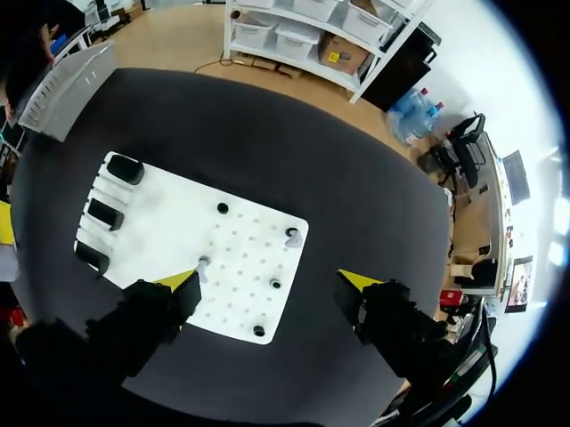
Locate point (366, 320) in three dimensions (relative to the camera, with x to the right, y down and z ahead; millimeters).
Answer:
(40, 49, 63)

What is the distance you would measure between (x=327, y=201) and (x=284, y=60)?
143.7 cm

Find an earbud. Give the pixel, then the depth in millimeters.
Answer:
[204, 266], 173 millimeters

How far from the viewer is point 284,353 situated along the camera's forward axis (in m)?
0.183

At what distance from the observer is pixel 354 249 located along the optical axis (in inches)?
9.04

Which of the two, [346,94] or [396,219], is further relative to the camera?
[346,94]

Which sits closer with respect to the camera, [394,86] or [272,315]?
[272,315]

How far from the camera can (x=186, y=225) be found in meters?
0.192

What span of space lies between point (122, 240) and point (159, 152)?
0.123 meters

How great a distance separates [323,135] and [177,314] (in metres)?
0.273

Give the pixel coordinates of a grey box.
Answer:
(68,84)

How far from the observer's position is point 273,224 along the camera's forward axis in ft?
0.692

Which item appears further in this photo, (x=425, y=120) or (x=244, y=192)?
(x=425, y=120)

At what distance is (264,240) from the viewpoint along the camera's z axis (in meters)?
0.206

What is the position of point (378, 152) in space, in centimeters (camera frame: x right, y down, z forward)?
(17.7, -9.4, 27.6)

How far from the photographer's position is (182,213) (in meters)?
0.193

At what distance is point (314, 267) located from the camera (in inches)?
8.44

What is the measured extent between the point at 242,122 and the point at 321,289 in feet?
0.794

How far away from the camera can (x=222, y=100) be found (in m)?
0.243
